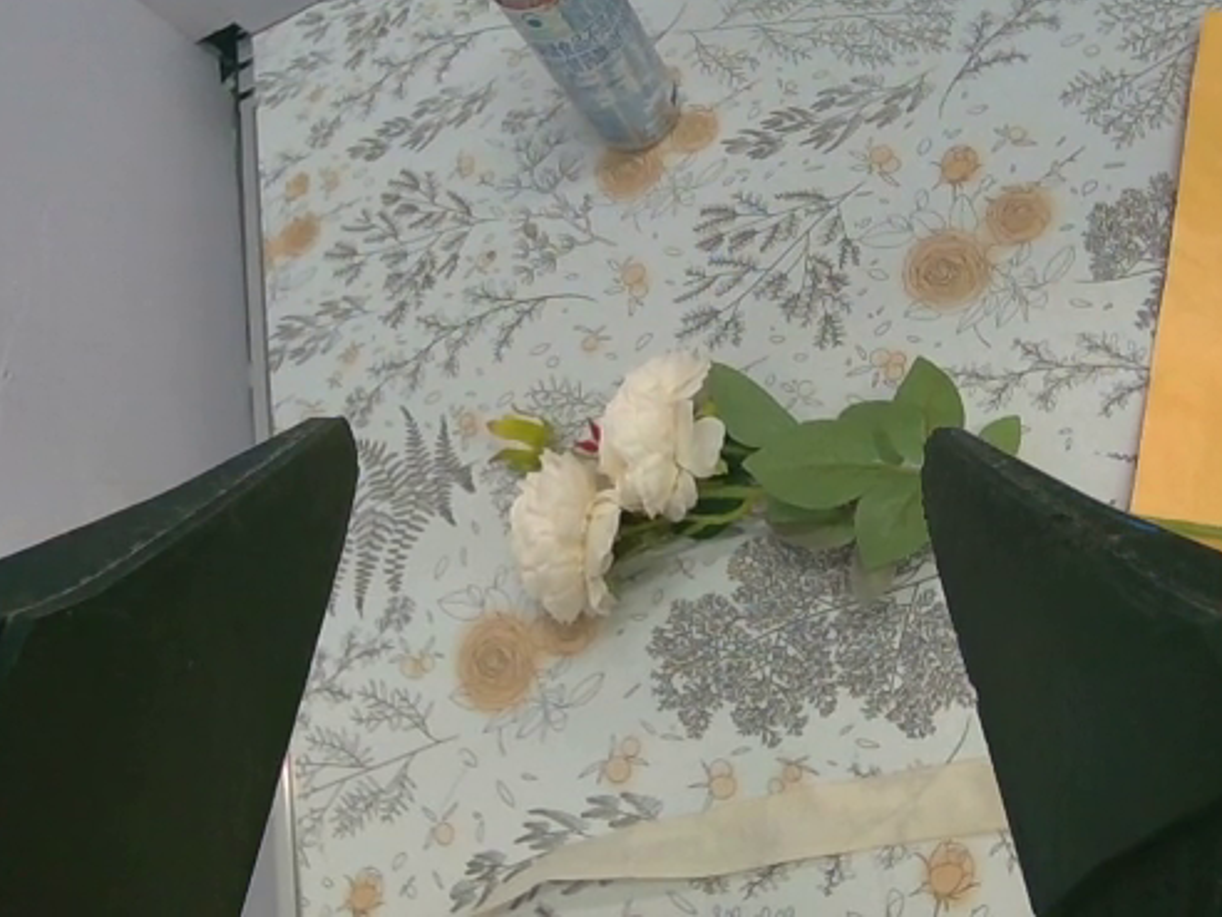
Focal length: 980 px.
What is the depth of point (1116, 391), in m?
0.406
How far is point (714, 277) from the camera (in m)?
0.494
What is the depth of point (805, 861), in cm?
38.4
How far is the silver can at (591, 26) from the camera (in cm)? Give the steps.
Physical size ≈ 5.1 cm
Edge pixels: (537, 58), (629, 4)
Size in pixels = √((629 - 537)² + (58 - 4)²) = 107 px
Depth = focal length × physical size / size in pixels = 980 × 5.1 / 107 = 46.7 cm
